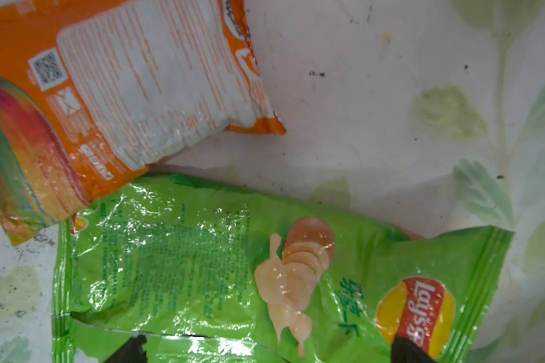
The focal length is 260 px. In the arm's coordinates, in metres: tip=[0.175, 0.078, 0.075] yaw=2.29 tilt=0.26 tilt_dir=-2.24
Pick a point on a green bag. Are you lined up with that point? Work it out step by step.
Green bag: pixel (161, 254)
Spot straight below the gripper: (268, 292)
Offset right in the picture ≈ -0.060 m
Offset up in the picture ≈ 0.012 m
Picture right, in the arm's axes = (cos(yaw), sin(yaw)) = (cos(2.29), sin(2.29)) = (-0.659, 0.752)
Picture up, in the arm's axes = (-sin(yaw), cos(yaw)) = (-0.752, -0.659)
Move = offset right · picture right + offset up · picture up = -0.060 · (-0.659, 0.752) + 0.012 · (-0.752, -0.659) = (0.031, -0.053) m
Goal = tip + move = (0.175, 0.078) + (0.031, -0.053) = (0.206, 0.025) m
Length of the move = √(0.031² + (-0.053)²) = 0.061 m
Lined up (within 0.02 m)? 0.061 ≥ 0.02, so no
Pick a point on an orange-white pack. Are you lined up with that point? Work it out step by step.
Orange-white pack: pixel (90, 54)
Spot straight below the gripper: (268, 292)
Offset right in the picture ≈ -0.069 m
Offset up in the picture ≈ 0.100 m
Picture right, in the arm's axes = (cos(yaw), sin(yaw)) = (cos(2.29), sin(2.29)) = (-0.659, 0.752)
Picture up, in the arm's axes = (-sin(yaw), cos(yaw)) = (-0.752, -0.659)
Move = offset right · picture right + offset up · picture up = -0.069 · (-0.659, 0.752) + 0.100 · (-0.752, -0.659) = (-0.030, -0.118) m
Goal = tip + move = (0.175, 0.078) + (-0.030, -0.118) = (0.145, -0.040) m
Length of the move = √((-0.030)² + (-0.118)²) = 0.122 m
Lined up (within 0.02 m)? 0.122 ≥ 0.02, so no
